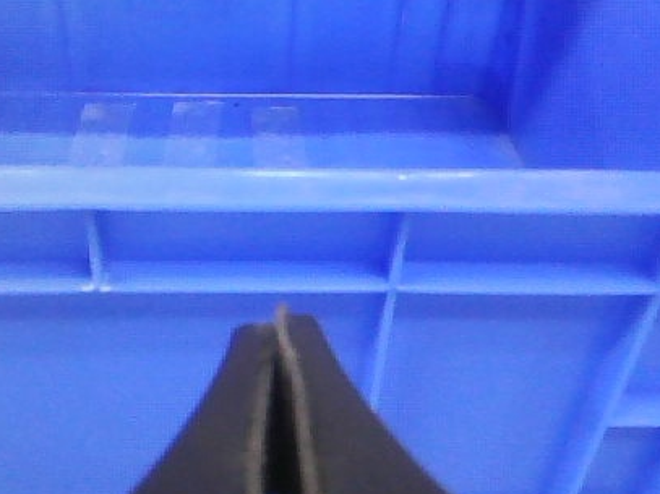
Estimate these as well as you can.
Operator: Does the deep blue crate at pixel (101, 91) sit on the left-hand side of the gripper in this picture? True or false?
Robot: True
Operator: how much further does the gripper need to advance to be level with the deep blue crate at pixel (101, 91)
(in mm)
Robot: 367 millimeters
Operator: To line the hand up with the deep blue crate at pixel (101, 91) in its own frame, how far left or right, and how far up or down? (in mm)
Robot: Left: 99 millimeters, then down: 57 millimeters
